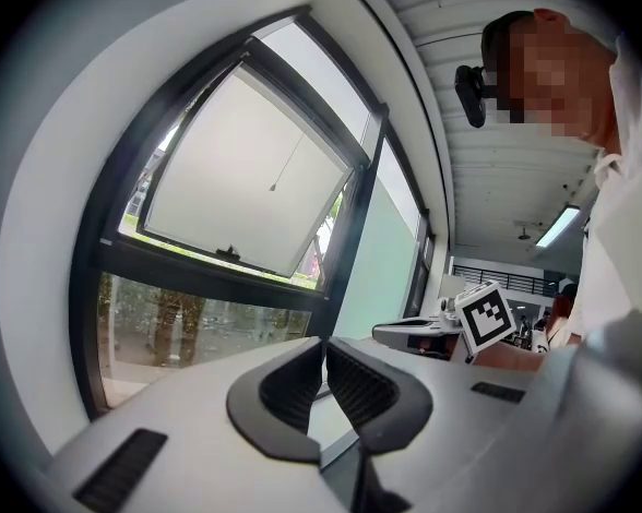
nearer item, the spot at (368, 235) vs the spot at (322, 190): The spot at (322, 190).
the spot at (280, 215) depth: 83.9 centimetres.
the spot at (435, 327) depth: 18.9 centimetres.
the spot at (459, 201) or the spot at (328, 252) farther away: The spot at (459, 201).
distance camera to the spot at (176, 219): 55.8 centimetres.
